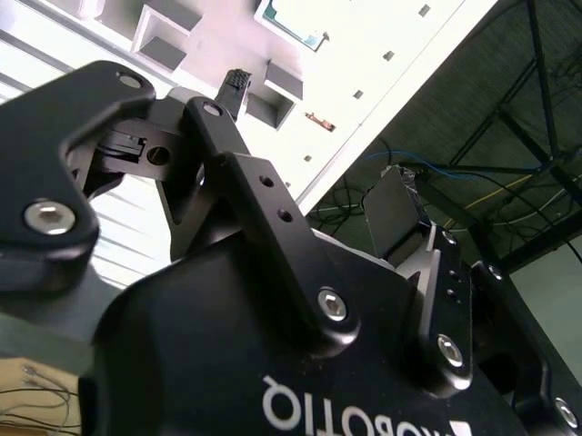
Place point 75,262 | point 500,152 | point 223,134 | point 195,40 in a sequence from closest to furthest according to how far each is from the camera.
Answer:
point 75,262 < point 223,134 < point 195,40 < point 500,152

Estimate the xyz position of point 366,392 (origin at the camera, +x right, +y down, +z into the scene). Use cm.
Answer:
(1.5, 3.4, 6.9)

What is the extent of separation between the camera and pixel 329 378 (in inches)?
2.64

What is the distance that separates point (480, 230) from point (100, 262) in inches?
56.03

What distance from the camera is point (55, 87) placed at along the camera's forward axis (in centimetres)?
8.2

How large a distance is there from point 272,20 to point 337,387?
0.275 meters

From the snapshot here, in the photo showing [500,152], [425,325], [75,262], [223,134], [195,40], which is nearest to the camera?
[75,262]

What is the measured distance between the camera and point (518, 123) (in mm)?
1170

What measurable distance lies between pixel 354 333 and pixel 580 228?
1378mm

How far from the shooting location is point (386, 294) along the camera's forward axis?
9.3 centimetres

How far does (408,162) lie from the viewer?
129.4 centimetres

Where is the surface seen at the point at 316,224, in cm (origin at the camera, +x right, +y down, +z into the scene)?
(11.5, 3.3, 150.3)

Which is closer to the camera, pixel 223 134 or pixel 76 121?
pixel 76 121

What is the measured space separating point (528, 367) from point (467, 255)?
1647 millimetres

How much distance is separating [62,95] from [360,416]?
92 millimetres

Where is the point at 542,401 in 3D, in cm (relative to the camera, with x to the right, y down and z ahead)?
(6.7, 4.9, 9.4)

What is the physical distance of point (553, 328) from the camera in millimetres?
1199

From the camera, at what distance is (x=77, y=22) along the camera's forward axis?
0.293 meters

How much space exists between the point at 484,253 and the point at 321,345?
5.018 ft

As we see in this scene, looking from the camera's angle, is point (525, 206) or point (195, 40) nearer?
point (195, 40)

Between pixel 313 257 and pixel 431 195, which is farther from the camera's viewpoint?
pixel 431 195

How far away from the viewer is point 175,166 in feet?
0.359

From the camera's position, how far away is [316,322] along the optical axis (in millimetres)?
66
